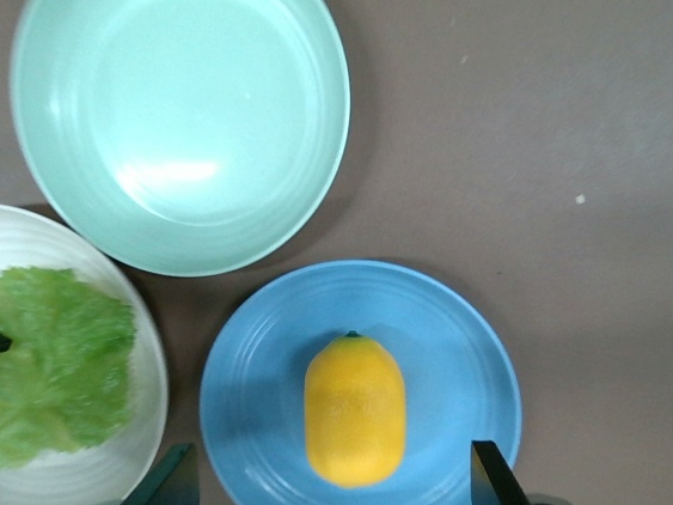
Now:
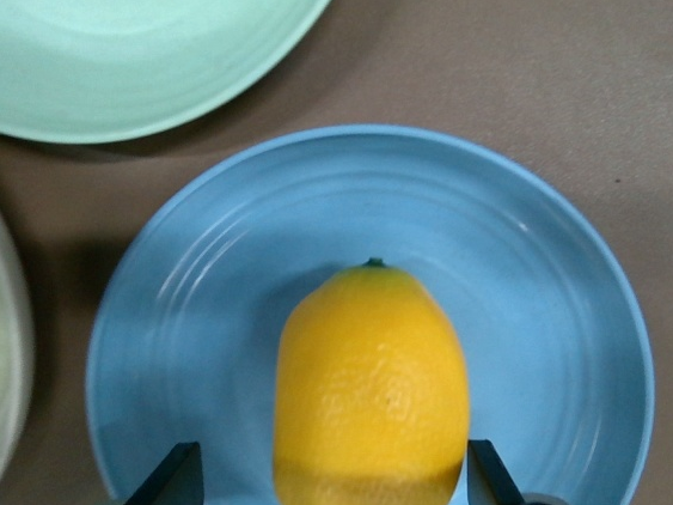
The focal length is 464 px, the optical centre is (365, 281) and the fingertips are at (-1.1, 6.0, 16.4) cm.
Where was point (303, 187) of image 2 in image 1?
[314, 288]
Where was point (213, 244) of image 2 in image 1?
[265, 323]
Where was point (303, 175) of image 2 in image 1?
[313, 282]
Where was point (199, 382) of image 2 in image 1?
[259, 401]
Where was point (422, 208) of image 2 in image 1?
[383, 296]
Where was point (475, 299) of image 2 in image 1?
[417, 344]
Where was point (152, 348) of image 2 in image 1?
[232, 383]
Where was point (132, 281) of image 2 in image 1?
[221, 349]
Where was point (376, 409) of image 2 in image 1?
[353, 412]
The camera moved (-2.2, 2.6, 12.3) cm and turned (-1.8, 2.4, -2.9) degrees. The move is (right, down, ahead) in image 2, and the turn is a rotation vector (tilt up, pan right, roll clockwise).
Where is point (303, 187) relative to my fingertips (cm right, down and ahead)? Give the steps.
Match in image 1: (314, 288)
Lens distortion: small
Corrected for the turn = (314, 288) rotated by (1.8, -2.4, 2.9) degrees = (294, 270)
Shift in y = 270 - 187 = 83 px
Pixels from centre = 270 - 281 = -11 px
Depth = (focal length * move down - pixels from centre * move ahead) / shift = (464 * 2.6 - (-11) * 12.3) / 83 = (1206.4 - (-135.3)) / 83 = 1341.7 / 83 = 16.2 cm
Right of the camera = (x - centre x) * depth / focal length = (303 - 365) * 16.2 / 464 = -2.2 cm
Down from the camera = (y - centre y) * depth / focal length = (187 - 281) * 16.2 / 464 = -3.3 cm
From the fingertips = (right, down, depth) - fingertips = (-2.2, -3.3, 16.2) - (-1.1, 6.0, 16.4) = (-1.1, -9.3, -0.2) cm
Between the fingers? no
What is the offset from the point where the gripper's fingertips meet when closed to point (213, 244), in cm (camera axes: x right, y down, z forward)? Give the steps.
Match in image 1: (265, 323)
Lens distortion: small
Corrected for the turn = (265, 323) rotated by (1.8, -2.4, 2.9) degrees = (243, 303)
Shift in y = 303 - 244 = 59 px
Pixels from centre = 303 - 281 = 22 px
Depth = (focal length * move down - pixels from centre * move ahead) / shift = (464 * 2.6 - 22 * 12.3) / 59 = (1206.4 - 270.6) / 59 = 935.8 / 59 = 15.9 cm
Right of the camera = (x - centre x) * depth / focal length = (213 - 365) * 15.9 / 464 = -5.2 cm
Down from the camera = (y - centre y) * depth / focal length = (244 - 281) * 15.9 / 464 = -1.3 cm
From the fingertips = (right, down, depth) - fingertips = (-5.2, -1.3, 15.9) - (-1.1, 6.0, 16.4) = (-4.1, -7.3, -0.5) cm
Between the fingers? no
